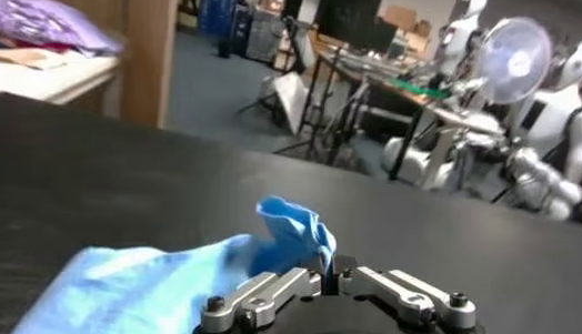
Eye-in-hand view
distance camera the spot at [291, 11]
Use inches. 114.1
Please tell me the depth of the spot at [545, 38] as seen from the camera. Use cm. 149.7
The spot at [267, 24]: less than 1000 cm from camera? Yes.
